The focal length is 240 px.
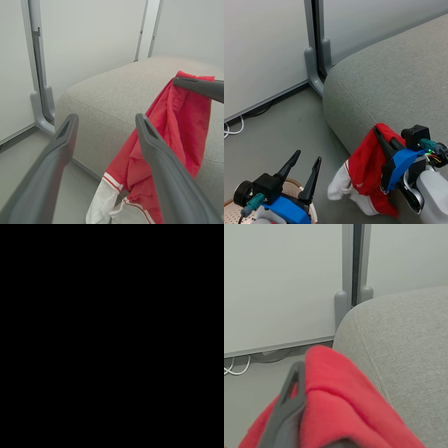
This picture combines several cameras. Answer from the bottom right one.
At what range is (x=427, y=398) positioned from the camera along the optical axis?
26.1cm

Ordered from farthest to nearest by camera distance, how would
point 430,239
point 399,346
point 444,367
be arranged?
point 430,239
point 399,346
point 444,367

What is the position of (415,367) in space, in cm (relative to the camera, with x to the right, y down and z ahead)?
(9.6, 3.9, 29.9)

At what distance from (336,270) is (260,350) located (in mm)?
357

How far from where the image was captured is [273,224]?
576 mm

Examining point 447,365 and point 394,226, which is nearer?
point 447,365

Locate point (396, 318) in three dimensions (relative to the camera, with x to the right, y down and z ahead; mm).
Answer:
(94, -26, 390)

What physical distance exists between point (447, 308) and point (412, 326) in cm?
7.6

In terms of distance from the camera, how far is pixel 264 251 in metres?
0.60

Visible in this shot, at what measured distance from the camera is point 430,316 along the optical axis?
378mm

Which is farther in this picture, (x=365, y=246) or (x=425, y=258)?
(x=425, y=258)

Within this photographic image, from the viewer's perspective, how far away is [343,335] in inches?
17.35

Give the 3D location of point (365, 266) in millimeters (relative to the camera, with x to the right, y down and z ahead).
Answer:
(81, -196, 704)

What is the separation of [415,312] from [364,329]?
8.3 cm

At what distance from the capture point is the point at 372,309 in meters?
0.43

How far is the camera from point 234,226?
0.56m

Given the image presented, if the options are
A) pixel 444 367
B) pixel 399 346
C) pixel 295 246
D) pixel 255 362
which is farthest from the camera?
pixel 255 362

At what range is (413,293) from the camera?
0.47 meters

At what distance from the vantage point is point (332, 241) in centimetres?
63.5

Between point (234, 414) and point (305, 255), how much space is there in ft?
1.61

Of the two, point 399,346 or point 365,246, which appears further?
point 365,246

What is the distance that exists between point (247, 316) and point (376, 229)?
17.00 inches

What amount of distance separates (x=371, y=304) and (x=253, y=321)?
1.331ft
